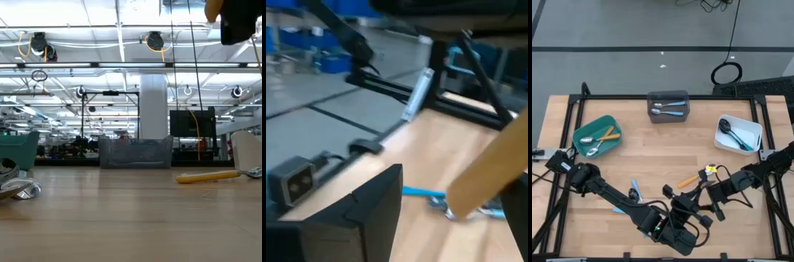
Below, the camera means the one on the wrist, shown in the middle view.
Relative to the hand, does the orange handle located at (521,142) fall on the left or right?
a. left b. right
b. right
